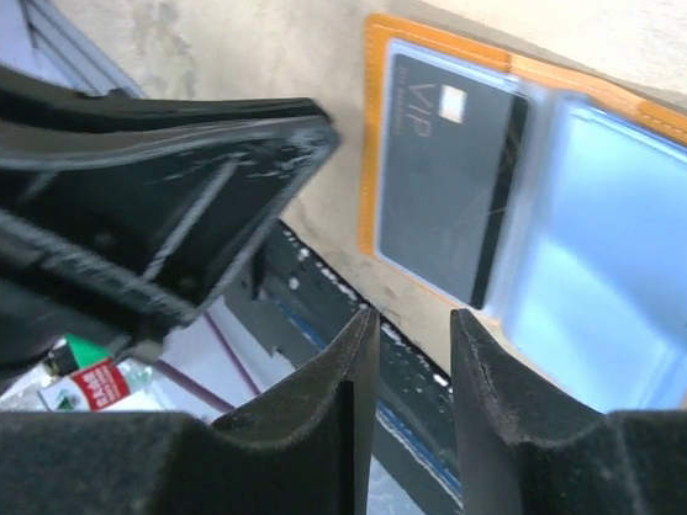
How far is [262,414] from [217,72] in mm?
274

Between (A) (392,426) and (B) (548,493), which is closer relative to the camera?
(B) (548,493)

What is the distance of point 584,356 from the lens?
0.16 m

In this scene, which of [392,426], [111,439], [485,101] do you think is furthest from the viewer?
[392,426]

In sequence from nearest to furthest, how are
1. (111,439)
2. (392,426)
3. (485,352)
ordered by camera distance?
1. (111,439)
2. (485,352)
3. (392,426)

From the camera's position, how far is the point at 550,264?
16.0 cm

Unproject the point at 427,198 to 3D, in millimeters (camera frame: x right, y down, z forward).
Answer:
(32, -22, 202)

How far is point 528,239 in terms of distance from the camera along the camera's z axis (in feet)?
0.55

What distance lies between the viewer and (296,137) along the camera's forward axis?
0.18m

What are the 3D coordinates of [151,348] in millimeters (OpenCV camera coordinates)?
(-62, 30, 185)

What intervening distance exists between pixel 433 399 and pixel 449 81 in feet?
0.54

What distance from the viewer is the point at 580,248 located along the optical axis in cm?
14.7

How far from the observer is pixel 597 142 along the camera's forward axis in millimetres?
132

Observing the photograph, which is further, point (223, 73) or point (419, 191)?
point (223, 73)

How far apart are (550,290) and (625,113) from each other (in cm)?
5.8

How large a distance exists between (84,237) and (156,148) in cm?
3.6

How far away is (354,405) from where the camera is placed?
0.09 m

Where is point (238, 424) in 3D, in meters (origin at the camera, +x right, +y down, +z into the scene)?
(-0.013, 0.022, 0.072)

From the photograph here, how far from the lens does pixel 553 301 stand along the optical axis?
0.16 meters

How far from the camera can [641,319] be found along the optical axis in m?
0.13

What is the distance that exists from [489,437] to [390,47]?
0.15 meters

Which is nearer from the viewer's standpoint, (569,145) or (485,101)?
(569,145)
